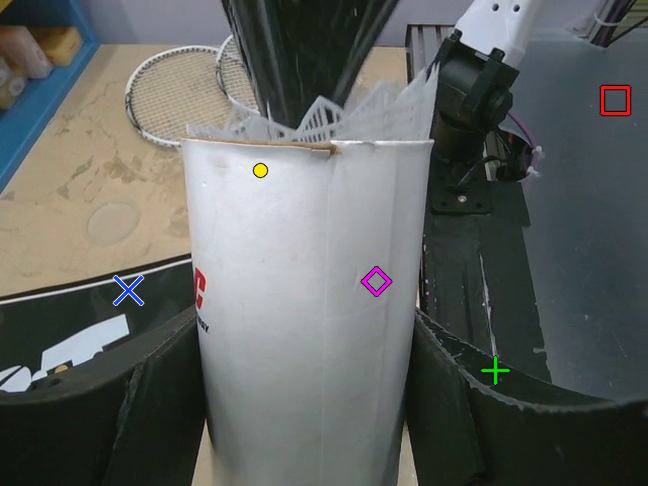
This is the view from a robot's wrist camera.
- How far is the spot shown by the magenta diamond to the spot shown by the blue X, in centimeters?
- 39.3 centimetres
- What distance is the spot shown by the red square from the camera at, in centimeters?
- 55.1 centimetres
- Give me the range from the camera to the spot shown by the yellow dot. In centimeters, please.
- 7.5 centimetres
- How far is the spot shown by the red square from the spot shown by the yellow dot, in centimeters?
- 66.1 centimetres
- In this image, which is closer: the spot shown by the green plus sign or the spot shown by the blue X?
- The spot shown by the green plus sign
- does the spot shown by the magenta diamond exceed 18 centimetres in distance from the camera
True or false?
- False
